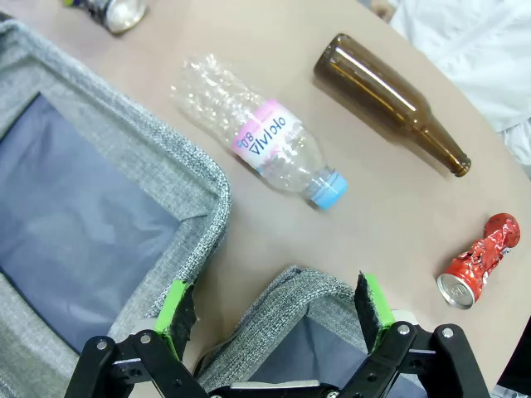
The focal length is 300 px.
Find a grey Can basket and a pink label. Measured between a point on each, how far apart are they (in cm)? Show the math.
Grey Can basket: pixel (303, 286), depth ~ 17.9 cm
Pink label: pixel (258, 137), depth ~ 24.2 cm
Offset across the image ~ 10.9 cm
Depth offset = 24.2 - 17.9 = 6.3 cm
Distance = sqrt(offset across the image**2 + depth offset**2) = sqrt(10.9**2 + 6.3**2) = 12.6 cm
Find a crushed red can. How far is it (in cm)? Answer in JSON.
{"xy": [477, 261], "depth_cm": 25.8}
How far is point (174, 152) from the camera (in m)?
0.18
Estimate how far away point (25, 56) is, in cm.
20.1
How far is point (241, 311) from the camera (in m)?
0.25
